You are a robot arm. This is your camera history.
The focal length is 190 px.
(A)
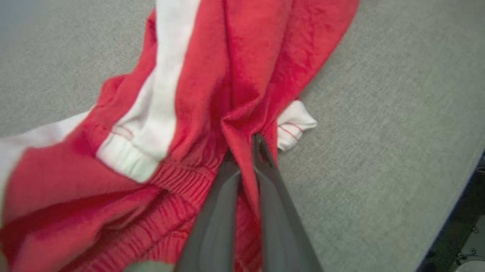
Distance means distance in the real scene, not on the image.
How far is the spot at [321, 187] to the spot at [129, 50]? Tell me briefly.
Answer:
Just about 6.5 in.
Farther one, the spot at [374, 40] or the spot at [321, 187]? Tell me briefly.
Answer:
The farther one is the spot at [374, 40].
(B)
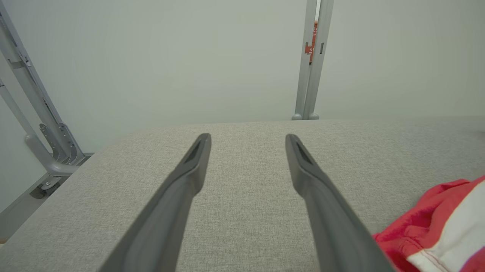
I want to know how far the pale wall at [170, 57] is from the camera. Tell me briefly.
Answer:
24.5 in from the camera.
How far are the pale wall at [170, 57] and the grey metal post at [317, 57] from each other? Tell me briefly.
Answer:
roughly 19.5 in
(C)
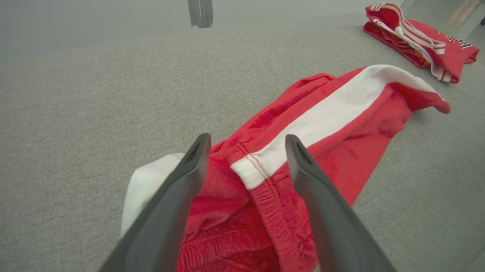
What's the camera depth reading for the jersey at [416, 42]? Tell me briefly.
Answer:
12.1 in.
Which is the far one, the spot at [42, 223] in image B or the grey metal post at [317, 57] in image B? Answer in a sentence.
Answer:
The grey metal post at [317, 57] in image B sits farther back.
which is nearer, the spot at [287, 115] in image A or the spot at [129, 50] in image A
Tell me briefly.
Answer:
The spot at [287, 115] in image A, I think.
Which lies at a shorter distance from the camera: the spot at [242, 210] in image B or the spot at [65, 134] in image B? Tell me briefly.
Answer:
That would be the spot at [242, 210] in image B.
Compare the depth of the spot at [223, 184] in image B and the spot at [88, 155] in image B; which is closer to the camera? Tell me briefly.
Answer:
I'd say the spot at [223, 184] in image B.
